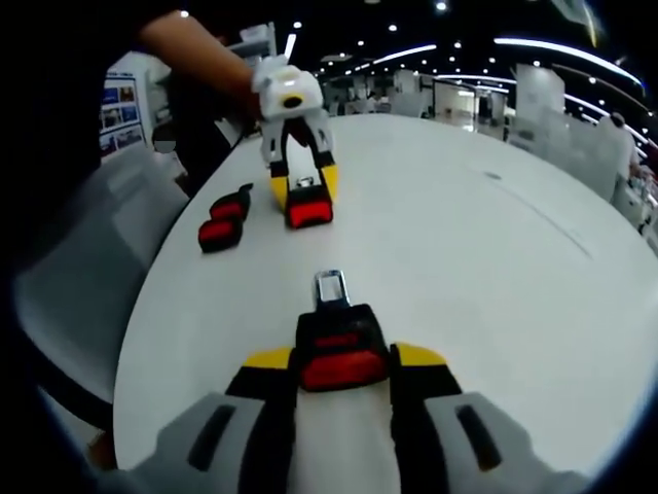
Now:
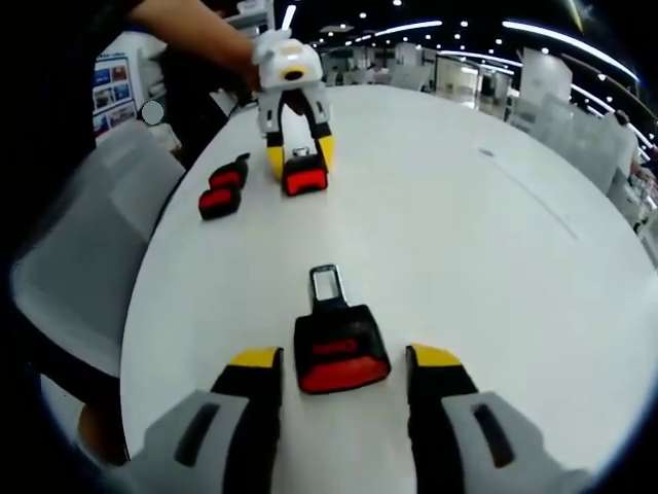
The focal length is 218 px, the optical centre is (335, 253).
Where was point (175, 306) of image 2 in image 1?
[172, 339]
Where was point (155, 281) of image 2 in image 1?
[154, 311]
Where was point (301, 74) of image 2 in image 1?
[300, 101]
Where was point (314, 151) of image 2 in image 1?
[318, 182]
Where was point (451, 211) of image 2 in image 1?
[461, 238]
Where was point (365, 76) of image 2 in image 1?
[366, 105]
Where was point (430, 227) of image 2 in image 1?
[440, 257]
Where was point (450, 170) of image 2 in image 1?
[457, 195]
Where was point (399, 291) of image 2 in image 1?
[411, 328]
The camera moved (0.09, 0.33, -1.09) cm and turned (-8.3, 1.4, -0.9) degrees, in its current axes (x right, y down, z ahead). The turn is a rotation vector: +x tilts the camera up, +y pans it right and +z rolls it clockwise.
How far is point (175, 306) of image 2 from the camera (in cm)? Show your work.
Match in image 1: (172, 339)
Lens distortion: too large to triangulate
Depth ≈ 15.7 cm
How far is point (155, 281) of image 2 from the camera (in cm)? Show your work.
Match in image 1: (154, 311)
Lens distortion: too large to triangulate
Depth ≈ 17.8 cm
